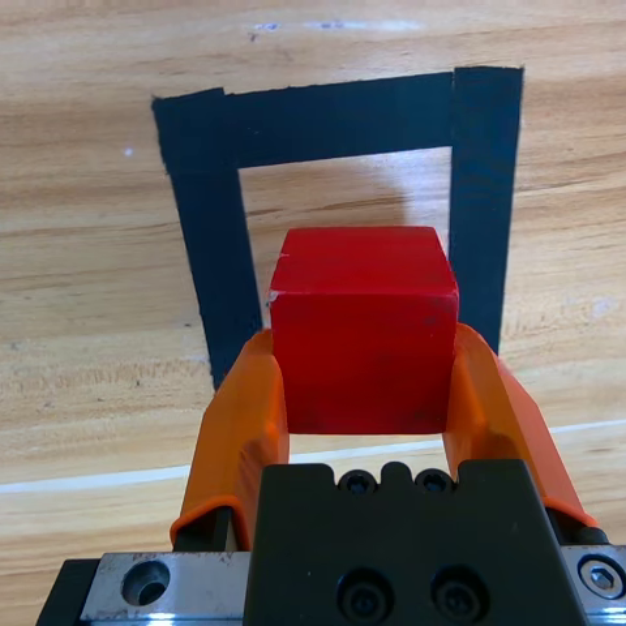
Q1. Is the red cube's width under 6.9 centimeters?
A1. yep

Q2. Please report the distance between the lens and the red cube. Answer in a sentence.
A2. Looking through the camera, the red cube is about 11.0 centimeters away.

